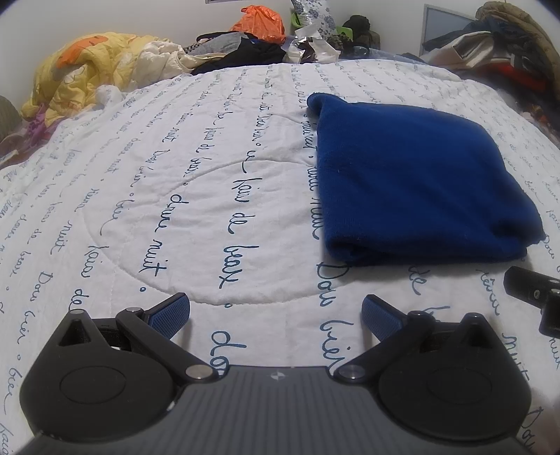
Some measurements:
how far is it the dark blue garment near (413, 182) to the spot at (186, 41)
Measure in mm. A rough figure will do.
~2278 millimeters

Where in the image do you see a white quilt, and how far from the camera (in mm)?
(196, 210), 226 millimeters

